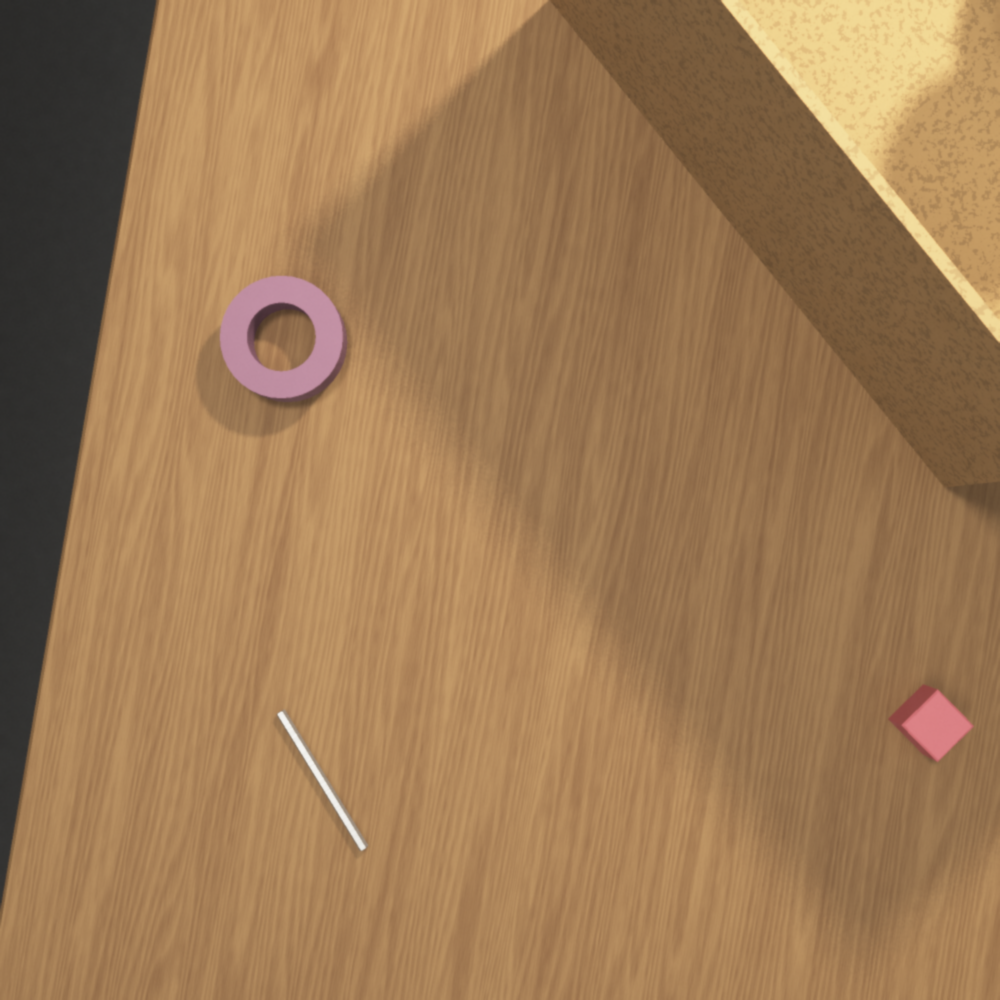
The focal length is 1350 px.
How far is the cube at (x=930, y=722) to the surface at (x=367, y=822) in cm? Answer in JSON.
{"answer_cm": 26.5}
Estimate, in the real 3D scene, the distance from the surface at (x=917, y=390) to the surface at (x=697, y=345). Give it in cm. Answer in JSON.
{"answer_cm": 11.0}
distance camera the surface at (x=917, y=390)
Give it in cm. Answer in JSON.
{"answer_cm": 58.2}
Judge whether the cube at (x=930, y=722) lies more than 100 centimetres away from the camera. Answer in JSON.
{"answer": false}
